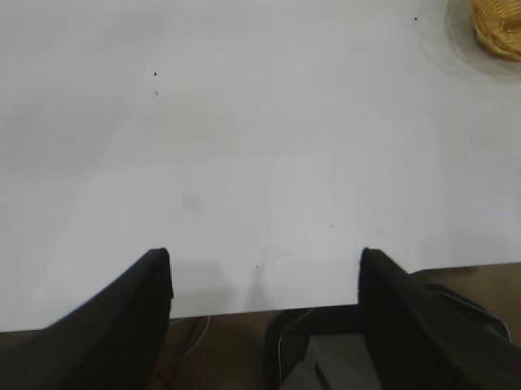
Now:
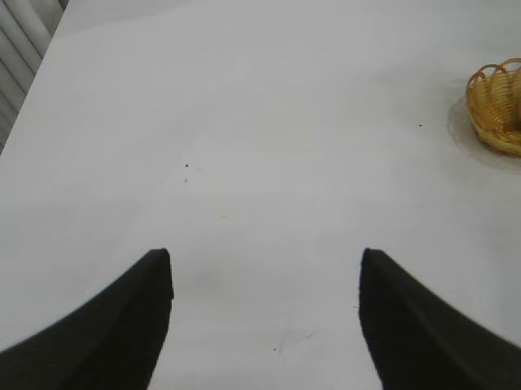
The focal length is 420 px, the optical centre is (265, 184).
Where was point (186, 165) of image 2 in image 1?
[155, 74]
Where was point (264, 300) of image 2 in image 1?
[245, 222]
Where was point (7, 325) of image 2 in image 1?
out of view
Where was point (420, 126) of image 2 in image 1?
[414, 19]
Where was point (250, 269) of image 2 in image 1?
[231, 191]
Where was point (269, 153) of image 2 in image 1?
[247, 57]
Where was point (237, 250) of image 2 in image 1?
[217, 172]
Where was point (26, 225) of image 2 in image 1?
out of view
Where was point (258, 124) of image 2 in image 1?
[234, 17]
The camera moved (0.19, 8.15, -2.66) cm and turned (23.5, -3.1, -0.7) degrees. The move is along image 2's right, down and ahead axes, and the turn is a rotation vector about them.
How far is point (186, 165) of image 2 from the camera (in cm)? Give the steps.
Match in image 1: (155, 74)
Lens distortion: small
With the camera's turn undone = (155, 74) rotated by (-23.5, 3.1, 0.7) degrees = (182, 248)
Parallax in y = 248 - 165 = 83 px
Pixels from centre = 248 - 184 = 64 px
Depth = (focal length * move down - pixels from centre * move ahead) / parallax = (420 * 8.15 - 64 * (-2.66)) / 83 = (3423 - (-170.24)) / 83 = 3593.24 / 83 = 43.3 cm
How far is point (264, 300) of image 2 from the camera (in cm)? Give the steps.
Match in image 1: (245, 222)
Lens distortion: small
With the camera's turn undone = (245, 222) rotated by (-23.5, 3.1, 0.7) degrees = (265, 413)
Parallax in y = 413 - 300 = 113 px
Pixels from centre = 413 - 184 = 229 px
Depth = (focal length * move down - pixels from centre * move ahead) / parallax = (420 * 8.15 - 229 * (-2.66)) / 113 = (3423 - (-609.14)) / 113 = 4032.14 / 113 = 35.7 cm
